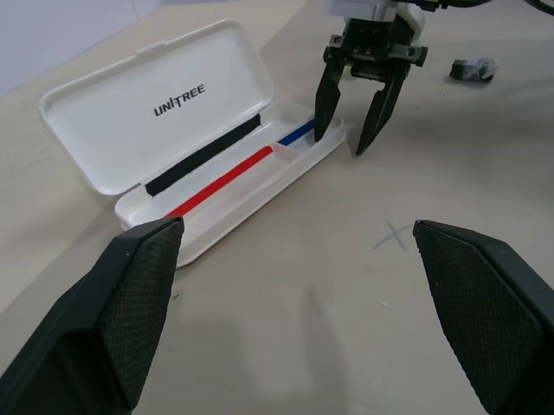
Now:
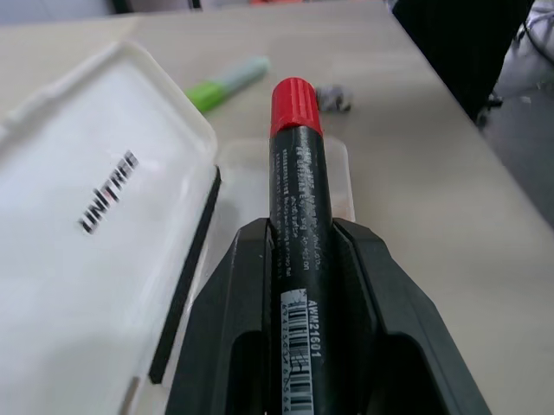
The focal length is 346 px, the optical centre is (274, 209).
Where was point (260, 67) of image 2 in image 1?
hidden
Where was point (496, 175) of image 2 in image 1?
out of view
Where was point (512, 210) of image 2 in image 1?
out of view
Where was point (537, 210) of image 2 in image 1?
out of view
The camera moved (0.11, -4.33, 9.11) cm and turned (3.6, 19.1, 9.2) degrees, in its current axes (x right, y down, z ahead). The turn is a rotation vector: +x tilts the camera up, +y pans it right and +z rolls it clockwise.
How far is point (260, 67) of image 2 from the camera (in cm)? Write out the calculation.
In image 1: hidden, so can't triangulate
Depth by eye ~ 33.8 cm
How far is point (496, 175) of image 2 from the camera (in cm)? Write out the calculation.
In image 1: out of view, so can't triangulate
Depth by eye ~ 20.7 cm
